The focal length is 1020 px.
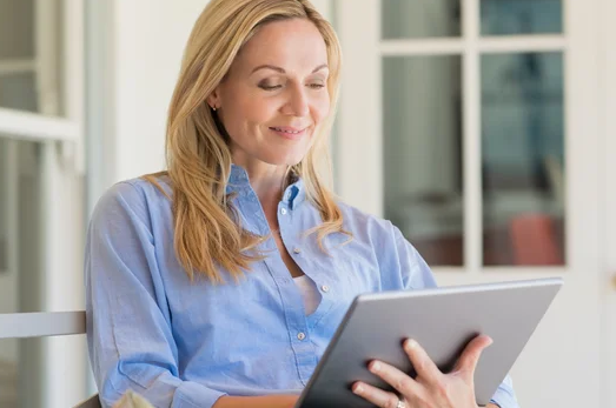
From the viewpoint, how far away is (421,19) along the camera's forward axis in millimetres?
3475

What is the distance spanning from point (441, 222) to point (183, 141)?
6.02ft

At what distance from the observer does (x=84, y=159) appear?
2709mm

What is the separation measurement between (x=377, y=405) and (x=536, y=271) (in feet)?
7.03

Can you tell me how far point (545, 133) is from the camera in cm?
339

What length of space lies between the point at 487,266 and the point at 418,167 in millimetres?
405

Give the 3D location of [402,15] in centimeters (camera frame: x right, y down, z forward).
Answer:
(32, -65, 349)

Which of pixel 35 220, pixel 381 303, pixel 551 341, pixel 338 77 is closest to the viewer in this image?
pixel 381 303

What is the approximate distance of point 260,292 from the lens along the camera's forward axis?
162 centimetres

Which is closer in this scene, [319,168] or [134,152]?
[319,168]

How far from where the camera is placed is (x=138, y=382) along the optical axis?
57.6 inches

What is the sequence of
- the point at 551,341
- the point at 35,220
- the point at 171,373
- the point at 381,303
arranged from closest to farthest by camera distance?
1. the point at 381,303
2. the point at 171,373
3. the point at 35,220
4. the point at 551,341

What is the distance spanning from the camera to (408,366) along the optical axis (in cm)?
135

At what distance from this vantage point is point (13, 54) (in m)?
2.48

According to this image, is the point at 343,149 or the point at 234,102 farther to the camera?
the point at 343,149

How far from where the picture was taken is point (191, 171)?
170 centimetres

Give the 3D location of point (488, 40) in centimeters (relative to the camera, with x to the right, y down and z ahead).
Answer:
(60, -55, 341)

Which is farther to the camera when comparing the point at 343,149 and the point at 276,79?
the point at 343,149

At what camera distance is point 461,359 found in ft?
4.54

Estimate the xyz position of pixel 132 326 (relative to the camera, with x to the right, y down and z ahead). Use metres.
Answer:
(-0.26, 0.18, 1.49)

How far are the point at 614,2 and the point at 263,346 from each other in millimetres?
2218

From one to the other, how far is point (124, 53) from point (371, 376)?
1743mm

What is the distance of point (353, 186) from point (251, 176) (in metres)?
1.69
